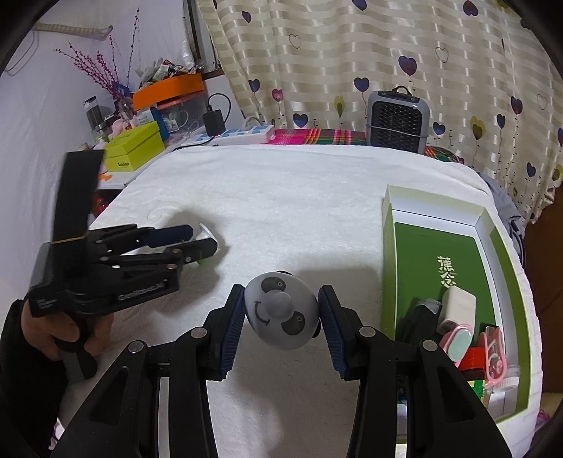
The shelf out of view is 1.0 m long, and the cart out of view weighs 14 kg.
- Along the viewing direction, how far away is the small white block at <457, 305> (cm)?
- roughly 12.1 cm
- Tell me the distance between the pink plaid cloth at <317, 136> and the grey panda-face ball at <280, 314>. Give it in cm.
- roughly 48.1 cm
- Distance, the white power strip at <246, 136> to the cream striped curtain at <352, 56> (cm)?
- roughly 38.3 cm
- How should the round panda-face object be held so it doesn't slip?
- Grip it gently from both sides
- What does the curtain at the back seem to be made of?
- It seems to be made of thin fabric.
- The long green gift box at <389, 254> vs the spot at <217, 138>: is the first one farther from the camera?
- no
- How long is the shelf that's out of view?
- The shelf is 1.0 m long.
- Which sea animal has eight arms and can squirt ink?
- An octopus
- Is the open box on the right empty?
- No, there are several items inside it.
